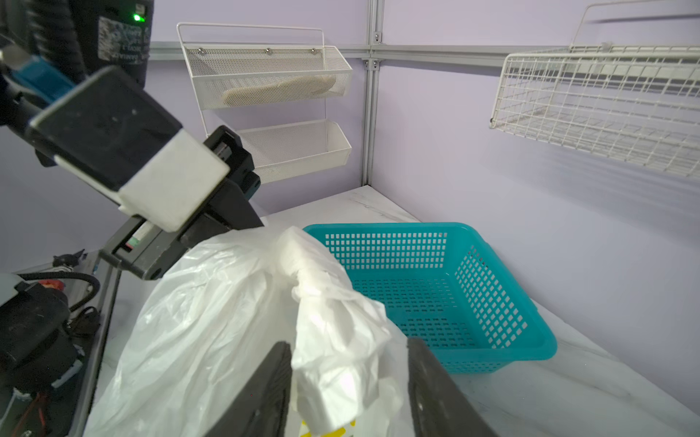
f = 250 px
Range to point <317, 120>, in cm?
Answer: around 71.0 cm
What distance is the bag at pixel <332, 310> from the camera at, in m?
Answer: around 0.100 m
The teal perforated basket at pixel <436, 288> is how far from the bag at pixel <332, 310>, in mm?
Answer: around 456 mm
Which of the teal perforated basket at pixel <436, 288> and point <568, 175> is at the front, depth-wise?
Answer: point <568, 175>
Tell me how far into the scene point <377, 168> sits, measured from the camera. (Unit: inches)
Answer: around 33.8 in
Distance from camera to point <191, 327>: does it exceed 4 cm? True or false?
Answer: true
